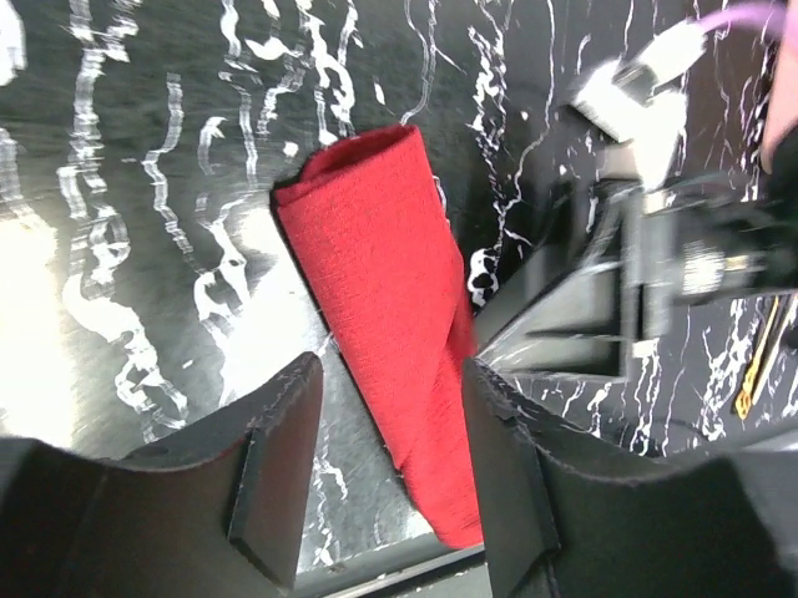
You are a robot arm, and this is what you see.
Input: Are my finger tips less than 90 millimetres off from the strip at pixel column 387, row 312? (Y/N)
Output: N.
